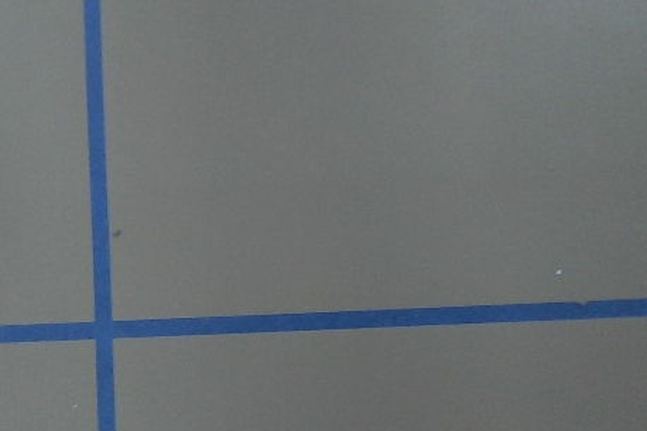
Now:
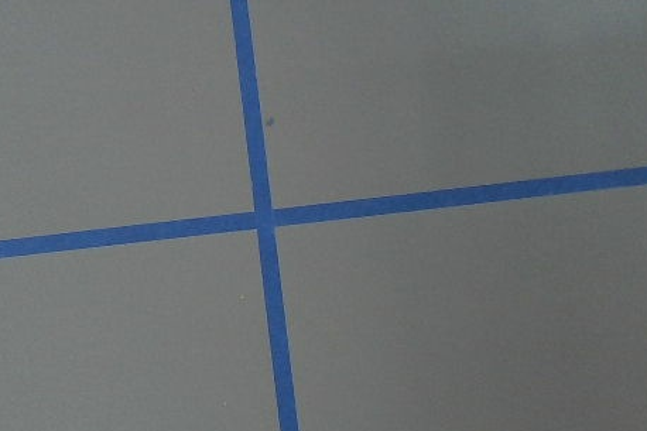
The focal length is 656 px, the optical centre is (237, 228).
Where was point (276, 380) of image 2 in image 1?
out of view
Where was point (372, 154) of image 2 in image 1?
[213, 272]
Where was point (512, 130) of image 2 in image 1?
[351, 258]
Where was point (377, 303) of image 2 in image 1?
[206, 420]
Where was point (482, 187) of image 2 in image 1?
[317, 312]
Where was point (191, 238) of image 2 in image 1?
[31, 343]
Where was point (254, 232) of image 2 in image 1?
[93, 342]
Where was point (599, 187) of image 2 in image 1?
[432, 320]
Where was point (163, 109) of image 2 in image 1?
[14, 214]
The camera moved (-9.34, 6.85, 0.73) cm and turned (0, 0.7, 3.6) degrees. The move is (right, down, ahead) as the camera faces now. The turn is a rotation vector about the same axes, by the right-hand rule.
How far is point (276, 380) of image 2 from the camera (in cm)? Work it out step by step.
Match in image 1: out of view, so can't triangulate
Depth ≈ 36.4 cm
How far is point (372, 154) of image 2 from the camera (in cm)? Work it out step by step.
Match in image 1: (213, 272)
Lens distortion: small
Without the rotation = (213, 272) rotated by (0, -0.7, -3.6) degrees = (208, 274)
Parallax in x = 208 - 372 = -164 px
Pixels from centre = 208 - 237 = -29 px
Depth = (focal length * move right - pixels from centre * move ahead) / parallax = (656 * (-9.34) - (-29) * 0.73) / (-164) = (-6127.04 - (-21.17)) / (-164) = -6105.87 / (-164) = 37.2 cm
